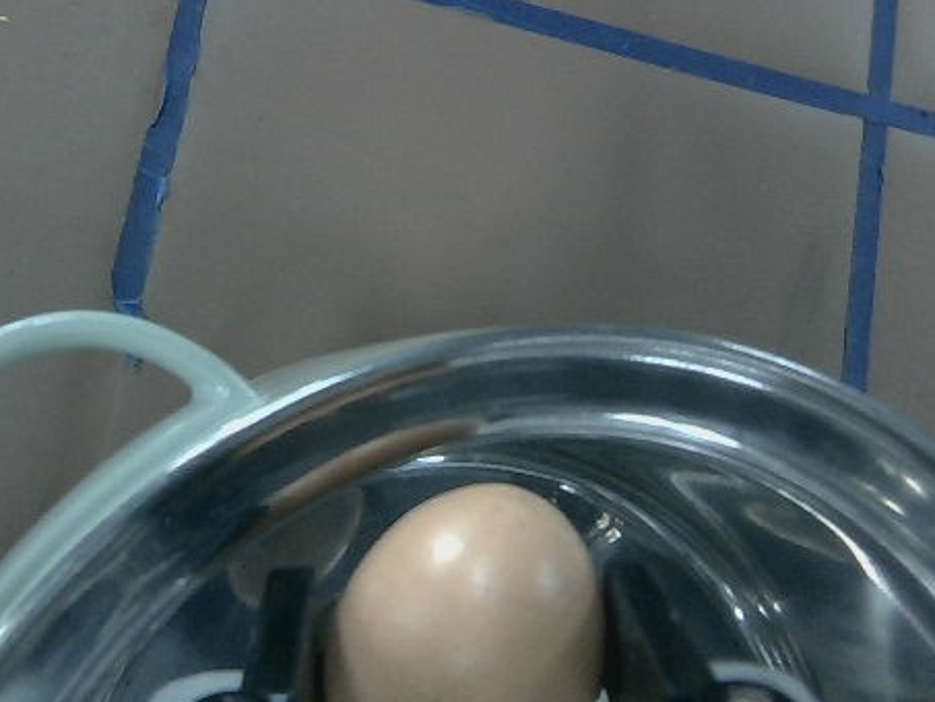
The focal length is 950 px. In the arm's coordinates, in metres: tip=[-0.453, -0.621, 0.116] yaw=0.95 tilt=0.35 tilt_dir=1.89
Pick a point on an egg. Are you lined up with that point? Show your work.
Egg: at (463, 645)
Going straight down, the gripper lands at: (457, 624)
Offset right in the image ≈ -0.004 m
Offset up in the image ≈ 0.000 m
Image right, in the arm's axes = (cos(yaw), sin(yaw)) = (cos(0.95), sin(0.95)) = (0.582, 0.813)
Image up, in the arm's axes = (-sin(yaw), cos(yaw)) = (-0.813, 0.582)
Move = offset right × image right + offset up × image up = -0.004 × (0.582, 0.813) + 0.000 × (-0.813, 0.582) = (-0.002, -0.003) m
Goal = tip + move = (-0.453, -0.621) + (-0.002, -0.003) = (-0.455, -0.624) m
Length of the move = √((-0.002)² + (-0.003)²) = 0.004 m
Lined up (within 0.02 m)? 0.004 < 0.02, so yes
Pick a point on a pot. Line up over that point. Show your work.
Pot: at (857, 566)
Going straight down, the gripper lands at: (457, 624)
Offset right in the image ≈ 0.095 m
Offset up in the image ≈ 0.004 m
Image right, in the arm's axes = (cos(yaw), sin(yaw)) = (cos(0.95), sin(0.95)) = (0.582, 0.813)
Image up, in the arm's axes = (-sin(yaw), cos(yaw)) = (-0.813, 0.582)
Move = offset right × image right + offset up × image up = 0.095 × (0.582, 0.813) + 0.004 × (-0.813, 0.582) = (0.052, 0.080) m
Goal = tip + move = (-0.453, -0.621) + (0.052, 0.080) = (-0.401, -0.541) m
Length of the move = √(0.052² + 0.080²) = 0.095 m
Lined up before moving (within 0.02 m)? 0.095 ≥ 0.02, so no
